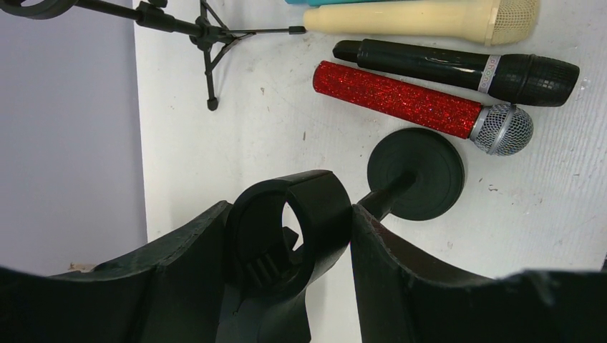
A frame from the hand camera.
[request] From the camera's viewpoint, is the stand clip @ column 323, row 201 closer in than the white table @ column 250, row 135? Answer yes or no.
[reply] Yes.
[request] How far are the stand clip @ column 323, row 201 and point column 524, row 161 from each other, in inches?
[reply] Approximately 11.7 inches.
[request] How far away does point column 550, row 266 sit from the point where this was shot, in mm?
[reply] Approximately 331 millimeters.
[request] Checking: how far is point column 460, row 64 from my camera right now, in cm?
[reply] Approximately 30.2 centimeters.
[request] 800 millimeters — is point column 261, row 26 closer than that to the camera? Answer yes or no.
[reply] Yes.
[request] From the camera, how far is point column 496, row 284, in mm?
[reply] Approximately 39 millimeters.
